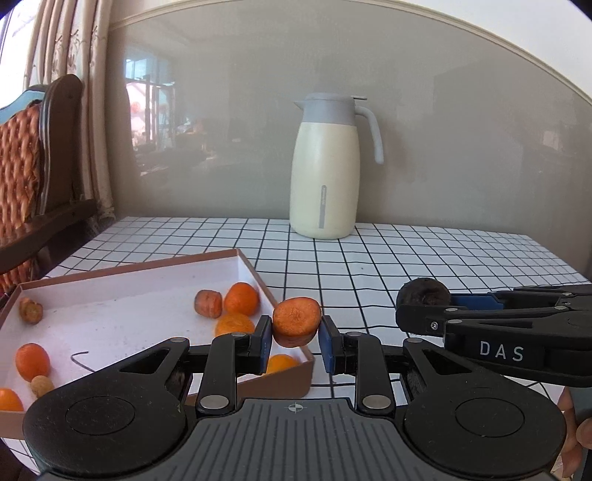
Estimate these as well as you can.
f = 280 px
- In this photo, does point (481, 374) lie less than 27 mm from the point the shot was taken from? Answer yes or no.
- no
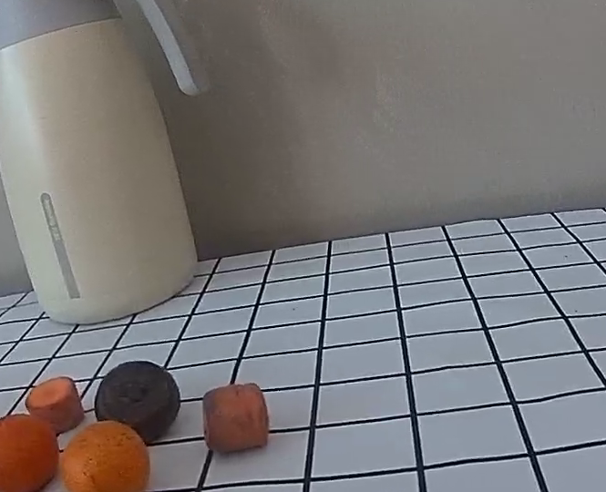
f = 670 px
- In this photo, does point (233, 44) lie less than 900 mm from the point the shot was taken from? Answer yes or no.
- yes
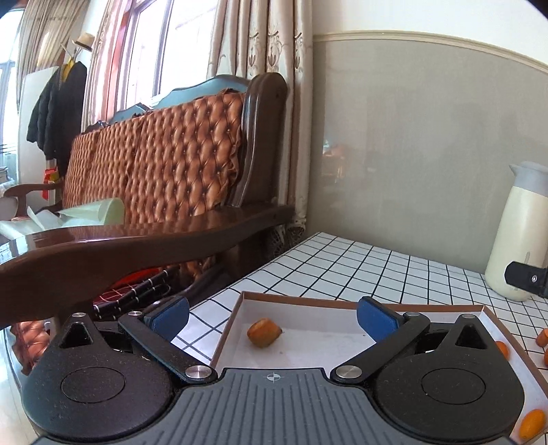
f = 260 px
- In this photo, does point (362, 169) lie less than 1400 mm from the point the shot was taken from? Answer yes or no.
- yes
